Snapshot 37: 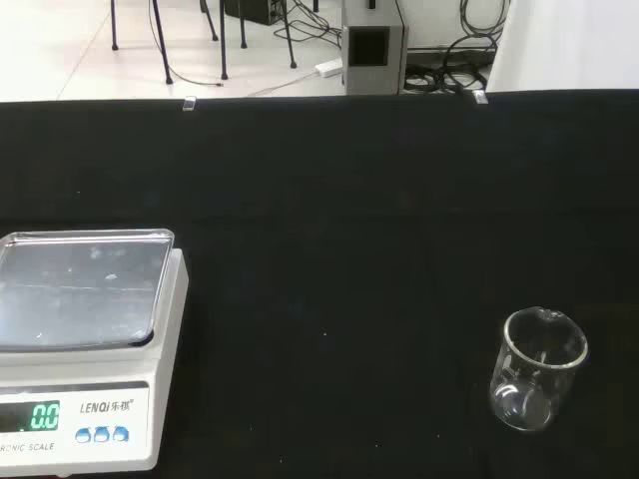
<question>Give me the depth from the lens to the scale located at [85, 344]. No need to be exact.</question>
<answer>0.54 m</answer>
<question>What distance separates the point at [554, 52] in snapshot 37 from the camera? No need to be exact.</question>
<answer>1.39 m</answer>
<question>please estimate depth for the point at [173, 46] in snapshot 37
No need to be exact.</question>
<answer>2.65 m</answer>
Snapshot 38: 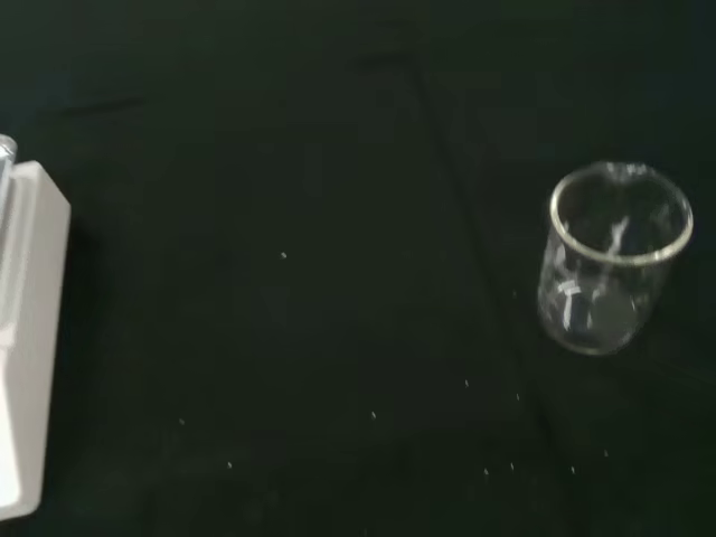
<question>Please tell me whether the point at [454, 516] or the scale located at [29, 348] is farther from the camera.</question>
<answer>The scale located at [29, 348]</answer>
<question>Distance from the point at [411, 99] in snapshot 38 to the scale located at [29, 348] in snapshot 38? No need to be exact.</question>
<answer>0.34 m</answer>
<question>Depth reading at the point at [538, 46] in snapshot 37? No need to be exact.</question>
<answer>1.47 m</answer>
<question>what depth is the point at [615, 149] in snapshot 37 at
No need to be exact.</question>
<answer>0.93 m</answer>
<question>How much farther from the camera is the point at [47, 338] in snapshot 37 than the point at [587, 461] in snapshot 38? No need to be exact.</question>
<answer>0.17 m</answer>
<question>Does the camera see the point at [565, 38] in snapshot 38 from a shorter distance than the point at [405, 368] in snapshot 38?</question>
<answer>Nope</answer>
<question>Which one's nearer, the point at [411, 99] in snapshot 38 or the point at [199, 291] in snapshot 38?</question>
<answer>The point at [199, 291] in snapshot 38</answer>
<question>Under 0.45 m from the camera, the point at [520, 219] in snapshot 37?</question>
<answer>Nope</answer>
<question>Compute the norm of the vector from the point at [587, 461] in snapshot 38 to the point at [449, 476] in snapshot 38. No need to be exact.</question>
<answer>0.08 m</answer>
